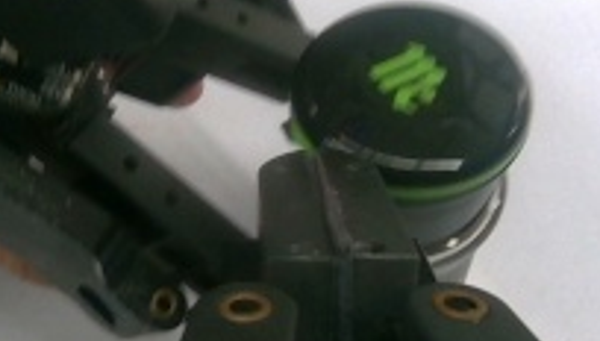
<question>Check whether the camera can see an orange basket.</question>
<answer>No.</answer>
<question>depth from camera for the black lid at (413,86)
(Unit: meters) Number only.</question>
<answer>0.107</answer>
